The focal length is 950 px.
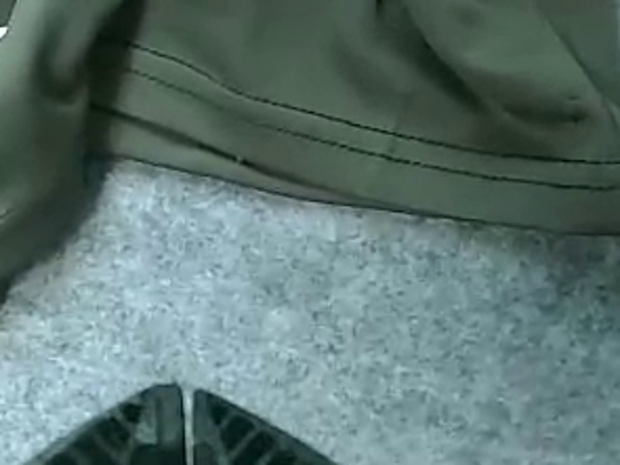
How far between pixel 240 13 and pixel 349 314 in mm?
82

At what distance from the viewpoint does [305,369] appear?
0.818ft

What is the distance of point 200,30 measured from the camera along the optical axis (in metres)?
0.235

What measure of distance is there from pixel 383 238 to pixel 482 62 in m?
0.052

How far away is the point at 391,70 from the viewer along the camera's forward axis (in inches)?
9.34

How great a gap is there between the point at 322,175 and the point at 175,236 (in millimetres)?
43

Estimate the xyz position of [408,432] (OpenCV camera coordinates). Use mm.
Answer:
(25, 52, 246)

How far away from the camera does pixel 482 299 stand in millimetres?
248

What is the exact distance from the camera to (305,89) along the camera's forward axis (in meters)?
0.238

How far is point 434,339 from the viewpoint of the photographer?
0.248 meters

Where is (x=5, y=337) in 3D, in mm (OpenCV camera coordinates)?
(-84, 29, 255)

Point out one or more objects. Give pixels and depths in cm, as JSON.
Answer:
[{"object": "dark green shirt", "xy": [202, 24], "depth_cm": 23.4}]

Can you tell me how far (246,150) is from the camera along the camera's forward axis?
0.803ft

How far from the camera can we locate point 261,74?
9.33 inches
